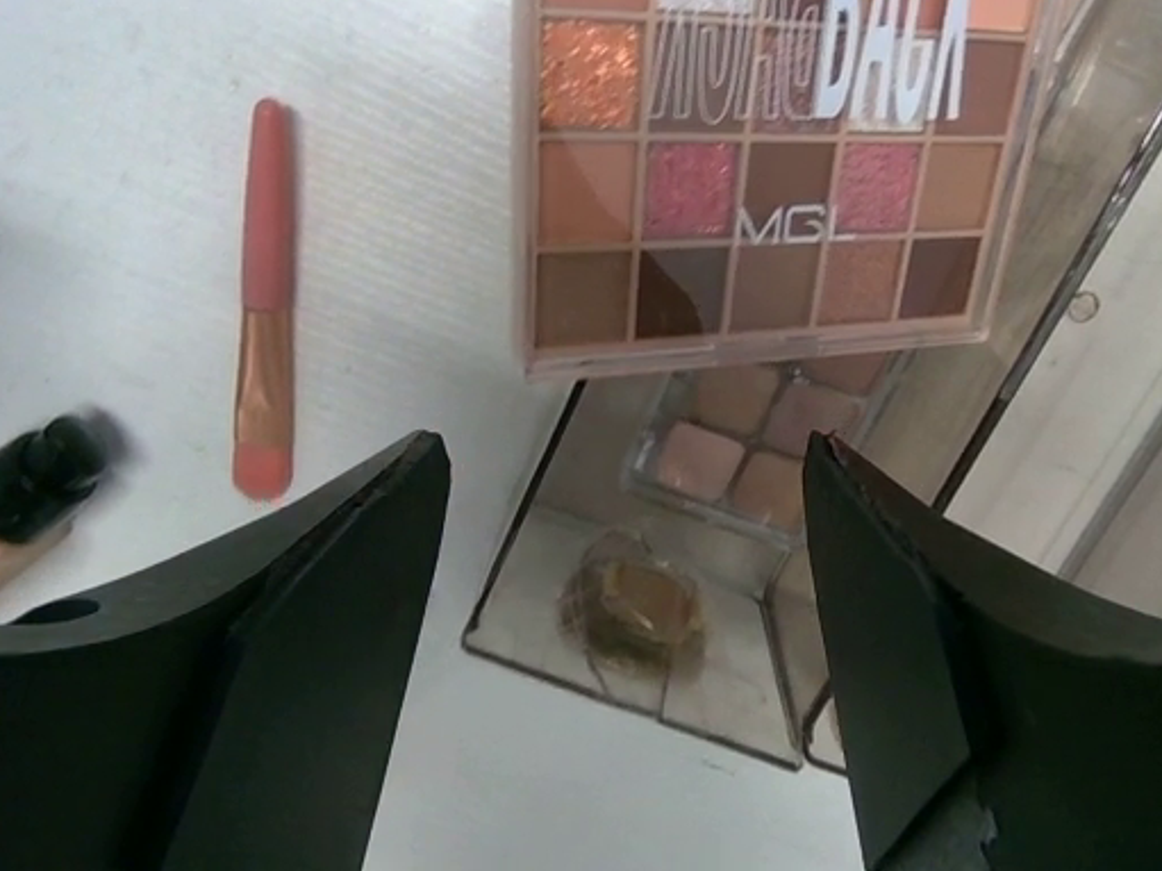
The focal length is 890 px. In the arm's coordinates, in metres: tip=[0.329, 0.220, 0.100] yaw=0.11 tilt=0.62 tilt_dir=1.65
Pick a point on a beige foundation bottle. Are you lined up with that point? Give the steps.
Beige foundation bottle: at (7, 501)
Going straight down, the gripper lands at: (632, 334)
Gap right in the image ~ -0.152 m
Gap up in the image ~ -0.037 m
Image right, in the arm's axes = (cos(yaw), sin(yaw)) = (cos(0.11), sin(0.11)) = (0.994, 0.110)
Image up, in the arm's axes = (-sin(yaw), cos(yaw)) = (-0.110, 0.994)
Move = gap right * image right + gap up * image up = -0.152 * (0.994, 0.110) + (-0.037) * (-0.110, 0.994) = (-0.147, -0.053) m
Target = tip + move = (0.329, 0.220) + (-0.147, -0.053) = (0.182, 0.167) m
Length of the move = sqrt((-0.147)**2 + (-0.053)**2) = 0.156 m
Lined up (within 0.02 m)? 0.156 >= 0.02, so no
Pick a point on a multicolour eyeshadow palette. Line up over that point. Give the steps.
Multicolour eyeshadow palette: at (790, 1)
Going straight down, the gripper lands at: (632, 334)
Gap right in the image ~ 0.027 m
Gap up in the image ~ 0.073 m
Image right, in the arm's axes = (cos(yaw), sin(yaw)) = (cos(0.11), sin(0.11)) = (0.994, 0.110)
Image up, in the arm's axes = (-sin(yaw), cos(yaw)) = (-0.110, 0.994)
Move = gap right * image right + gap up * image up = 0.027 * (0.994, 0.110) + 0.073 * (-0.110, 0.994) = (0.019, 0.076) m
Target = tip + move = (0.329, 0.220) + (0.019, 0.076) = (0.348, 0.296) m
Length of the move = sqrt(0.019**2 + 0.076**2) = 0.078 m
Lined up to begin with (within 0.02 m)? 0.078 >= 0.02, so no
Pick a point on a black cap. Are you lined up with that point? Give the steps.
Black cap: at (48, 469)
Going straight down, the gripper lands at: (632, 334)
Gap right in the image ~ -0.142 m
Gap up in the image ~ -0.030 m
Image right, in the arm's axes = (cos(yaw), sin(yaw)) = (cos(0.11), sin(0.11)) = (0.994, 0.110)
Image up, in the arm's axes = (-sin(yaw), cos(yaw)) = (-0.110, 0.994)
Move = gap right * image right + gap up * image up = -0.142 * (0.994, 0.110) + (-0.030) * (-0.110, 0.994) = (-0.138, -0.045) m
Target = tip + move = (0.329, 0.220) + (-0.138, -0.045) = (0.191, 0.175) m
Length of the move = sqrt((-0.138)**2 + (-0.045)**2) = 0.145 m
Lined up (within 0.02 m)? 0.145 >= 0.02, so no
